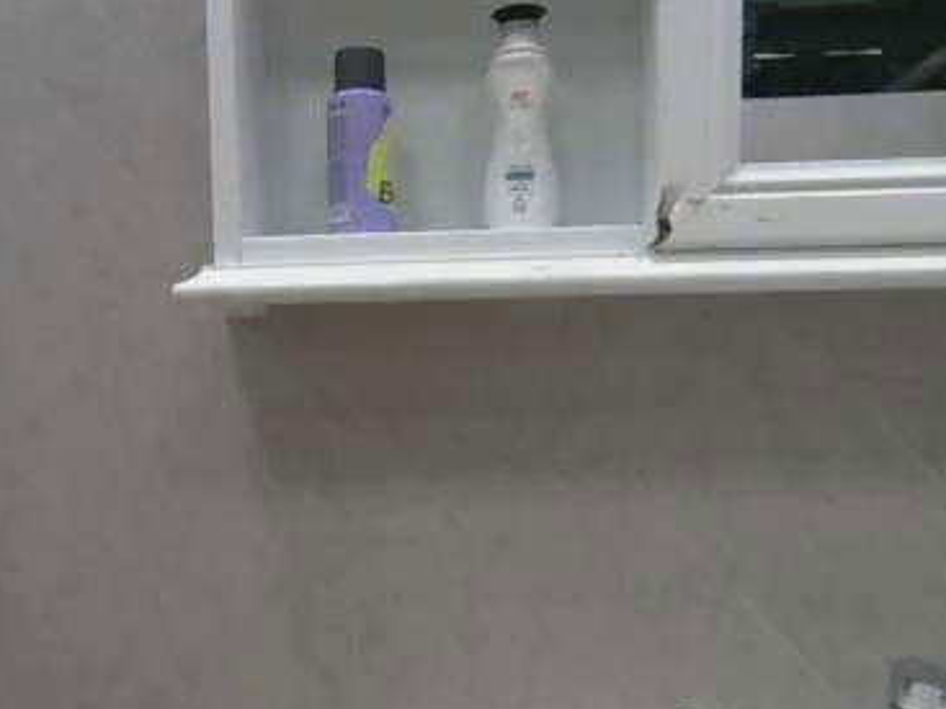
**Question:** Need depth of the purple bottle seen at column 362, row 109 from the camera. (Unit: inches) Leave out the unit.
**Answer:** 25.7

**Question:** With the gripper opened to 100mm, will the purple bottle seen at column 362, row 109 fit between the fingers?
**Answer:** yep

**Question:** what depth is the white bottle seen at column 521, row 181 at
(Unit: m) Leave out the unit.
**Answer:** 0.657

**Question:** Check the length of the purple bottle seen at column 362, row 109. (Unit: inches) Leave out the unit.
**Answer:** 4.7

